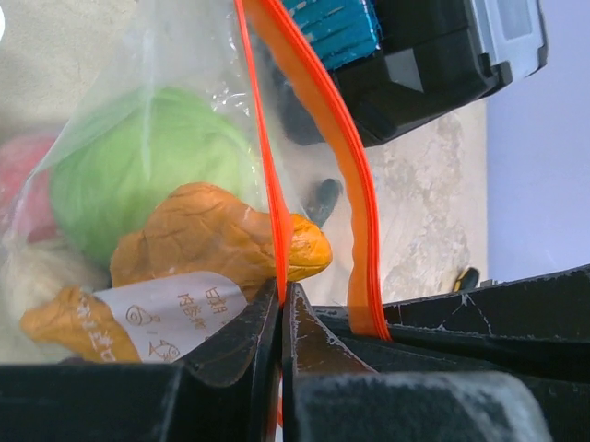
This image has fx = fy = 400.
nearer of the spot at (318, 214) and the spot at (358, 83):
spot at (358, 83)
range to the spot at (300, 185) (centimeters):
43
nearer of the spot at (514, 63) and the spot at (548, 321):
spot at (548, 321)
